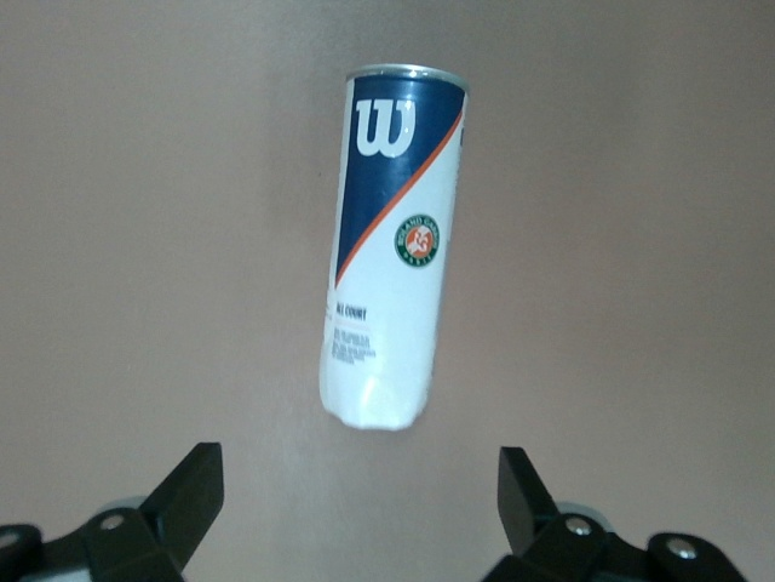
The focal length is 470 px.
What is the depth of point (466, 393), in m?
0.363
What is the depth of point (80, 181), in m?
0.315
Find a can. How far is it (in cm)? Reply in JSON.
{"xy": [405, 109], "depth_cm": 25.5}
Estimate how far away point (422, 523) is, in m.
0.378
